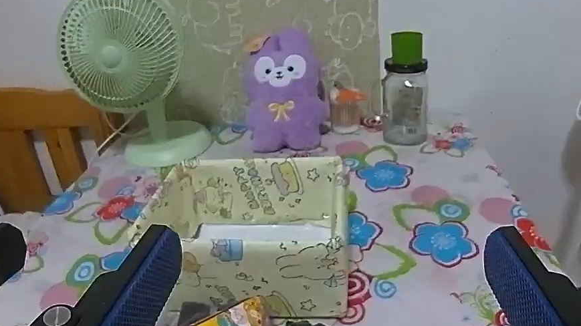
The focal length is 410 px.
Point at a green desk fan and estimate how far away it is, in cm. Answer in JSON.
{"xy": [118, 35], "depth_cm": 54.1}
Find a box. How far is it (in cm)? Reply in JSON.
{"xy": [295, 267], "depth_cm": 32.6}
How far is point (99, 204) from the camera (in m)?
0.552
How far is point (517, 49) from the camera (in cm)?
77.6
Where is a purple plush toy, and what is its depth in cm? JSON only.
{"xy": [285, 113], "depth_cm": 68.2}
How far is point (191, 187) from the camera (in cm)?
46.7
